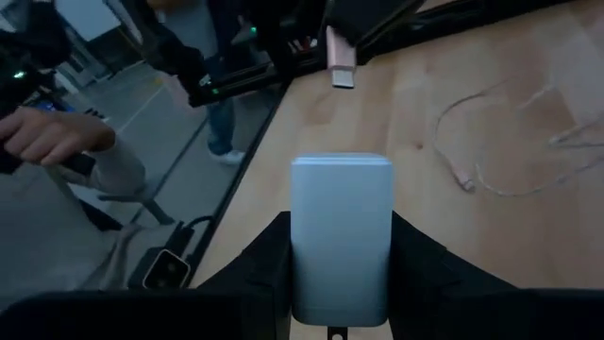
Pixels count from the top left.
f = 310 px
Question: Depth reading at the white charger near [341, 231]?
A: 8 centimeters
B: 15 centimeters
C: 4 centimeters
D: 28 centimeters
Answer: A: 8 centimeters

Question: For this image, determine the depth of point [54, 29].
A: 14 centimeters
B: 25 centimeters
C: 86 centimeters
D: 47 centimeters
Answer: D: 47 centimeters

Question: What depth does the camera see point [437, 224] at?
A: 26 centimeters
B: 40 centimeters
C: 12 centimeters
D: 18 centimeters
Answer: A: 26 centimeters

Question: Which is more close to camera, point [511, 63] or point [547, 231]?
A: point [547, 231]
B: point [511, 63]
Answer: A: point [547, 231]

